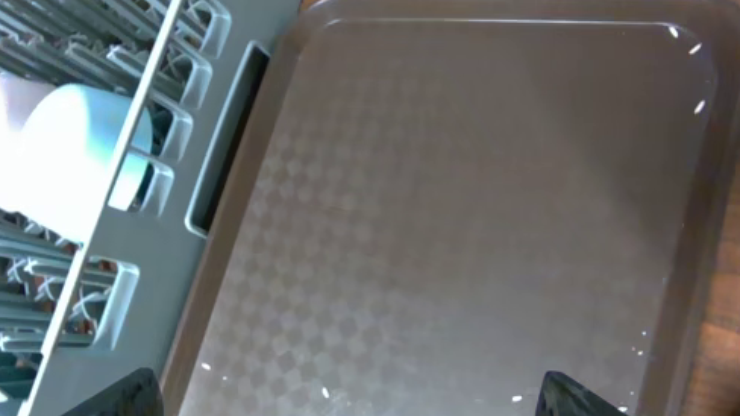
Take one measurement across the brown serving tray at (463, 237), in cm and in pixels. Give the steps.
Actual span ≈ 31.1 cm
Opposite edges: (208, 249), (714, 249)
Apparent span = 714 − 208 = 506 px
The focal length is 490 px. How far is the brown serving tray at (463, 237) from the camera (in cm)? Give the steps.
Distance from the camera = focal length × actual span / apparent span = 490 × 31.1 / 506 = 30.1 cm
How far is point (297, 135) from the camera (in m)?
0.37
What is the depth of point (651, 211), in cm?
25.5
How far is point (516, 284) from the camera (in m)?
0.28
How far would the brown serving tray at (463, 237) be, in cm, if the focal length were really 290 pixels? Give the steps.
Distance from the camera = focal length × actual span / apparent span = 290 × 31.1 / 506 = 17.8 cm
